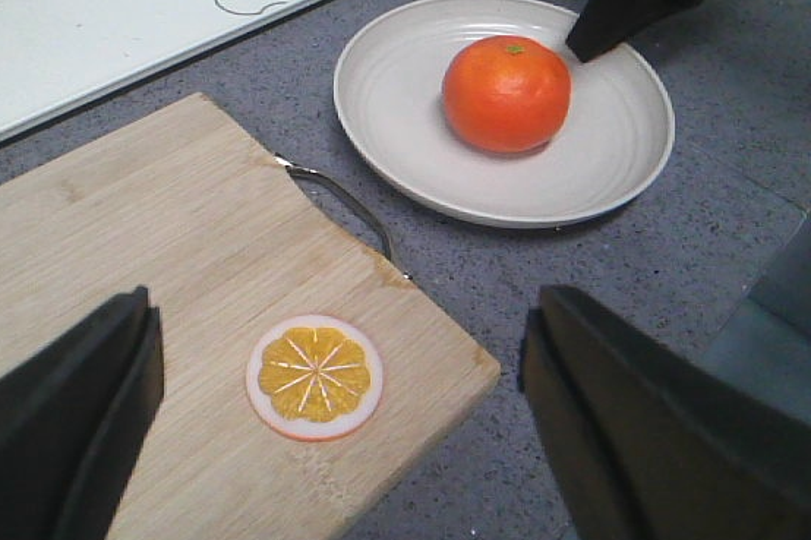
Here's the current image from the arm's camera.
Q: is a 9 cm opening between the fingers wide enough for the orange slice seen at x=315, y=366? Yes or no?
A: yes
Q: From the plate seen at x=611, y=148 to the orange slice seen at x=315, y=366: what is the 3D move in camera-relative left/right, up/down and forward/back? Roughly is fine.
A: left 17 cm; down 10 cm; back 12 cm
